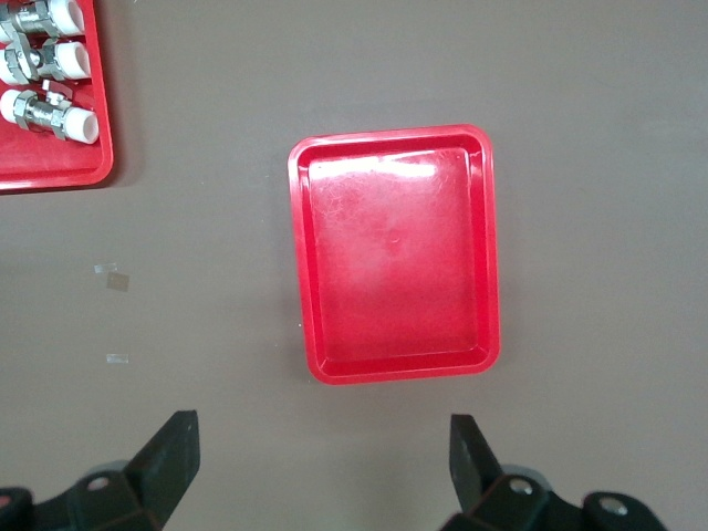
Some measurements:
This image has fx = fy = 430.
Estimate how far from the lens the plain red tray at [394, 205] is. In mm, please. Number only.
582
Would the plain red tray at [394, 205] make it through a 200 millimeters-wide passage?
no
